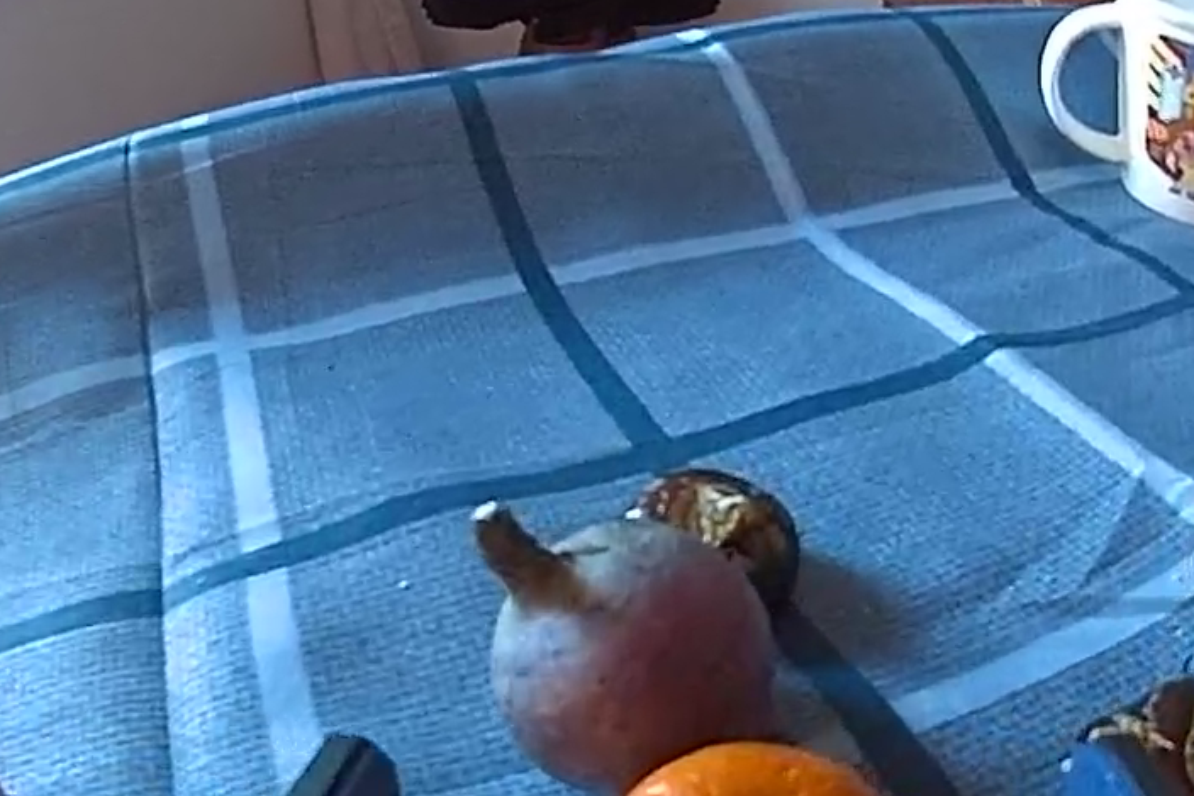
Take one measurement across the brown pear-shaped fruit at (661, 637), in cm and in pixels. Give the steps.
Actual size ≈ 4.7 cm
Opposite edges: (491, 656), (769, 626)
Size in pixels = √((769 - 491)² + (656 - 626)²) = 280 px
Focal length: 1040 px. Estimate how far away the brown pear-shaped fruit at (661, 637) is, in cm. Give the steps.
Distance = focal length · actual size / size in pixels = 1040 · 4.7 / 280 = 17.5 cm
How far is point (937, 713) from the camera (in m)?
0.20
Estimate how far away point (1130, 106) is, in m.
0.39
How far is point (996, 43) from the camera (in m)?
0.43
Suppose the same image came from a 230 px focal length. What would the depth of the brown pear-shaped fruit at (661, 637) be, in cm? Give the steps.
Distance = focal length · actual size / size in pixels = 230 · 4.7 / 280 = 3.9 cm
